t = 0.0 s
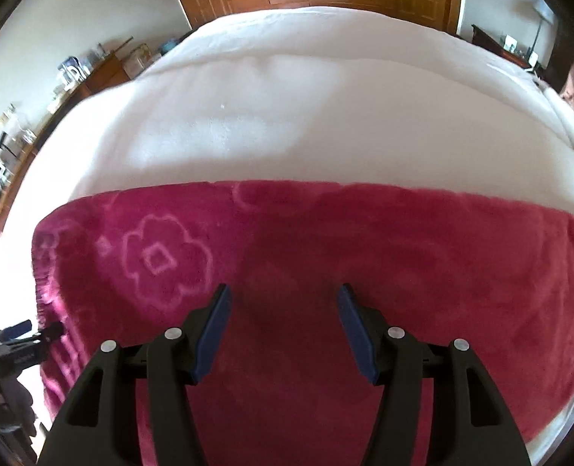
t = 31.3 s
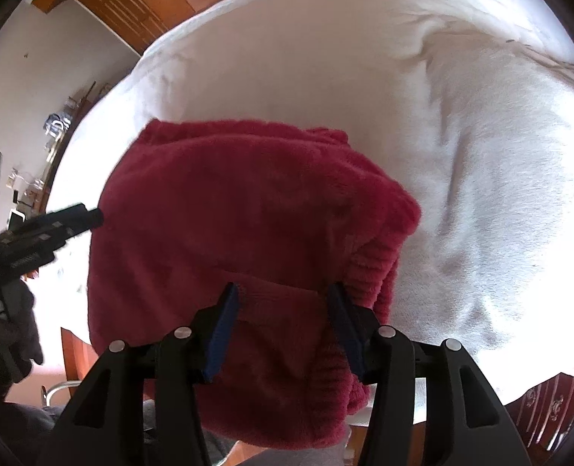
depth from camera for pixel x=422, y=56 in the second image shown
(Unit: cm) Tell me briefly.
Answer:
Somewhere near 21 cm.
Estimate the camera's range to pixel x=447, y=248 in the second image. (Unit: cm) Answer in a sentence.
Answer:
I'd estimate 17 cm.
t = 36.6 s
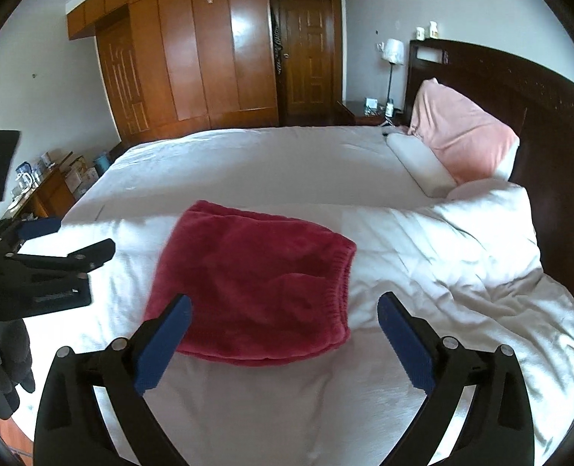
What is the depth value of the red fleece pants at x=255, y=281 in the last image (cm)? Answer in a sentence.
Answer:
It's 33 cm away.
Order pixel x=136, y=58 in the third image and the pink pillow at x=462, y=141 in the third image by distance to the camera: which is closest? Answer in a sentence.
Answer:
I'd say the pink pillow at x=462, y=141 in the third image.
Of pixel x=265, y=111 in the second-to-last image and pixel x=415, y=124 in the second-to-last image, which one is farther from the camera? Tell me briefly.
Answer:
Looks like pixel x=265, y=111 in the second-to-last image.
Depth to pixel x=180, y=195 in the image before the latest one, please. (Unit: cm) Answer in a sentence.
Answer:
The camera is 16 cm from pixel x=180, y=195 in the image before the latest one.
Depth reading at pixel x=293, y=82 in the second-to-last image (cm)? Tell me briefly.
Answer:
Maybe 27 cm.
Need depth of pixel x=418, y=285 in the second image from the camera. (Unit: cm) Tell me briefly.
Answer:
18 cm or so.
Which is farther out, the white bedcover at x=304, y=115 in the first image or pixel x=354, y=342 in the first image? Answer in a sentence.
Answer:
That would be the white bedcover at x=304, y=115 in the first image.
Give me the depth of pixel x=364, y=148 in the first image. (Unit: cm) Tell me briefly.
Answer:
14 cm, roughly.
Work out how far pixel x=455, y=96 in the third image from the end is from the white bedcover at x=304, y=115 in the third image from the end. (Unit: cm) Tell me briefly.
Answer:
Roughly 15 cm.
